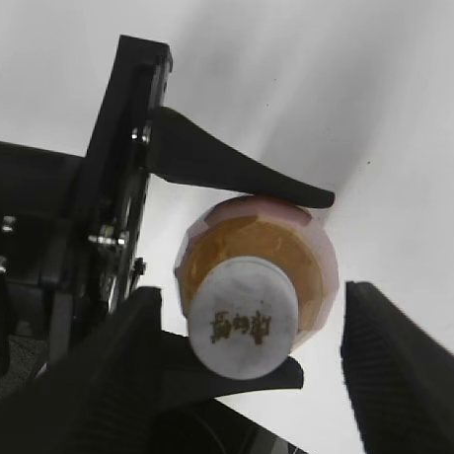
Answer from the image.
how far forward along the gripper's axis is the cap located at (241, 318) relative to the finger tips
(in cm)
0.6cm
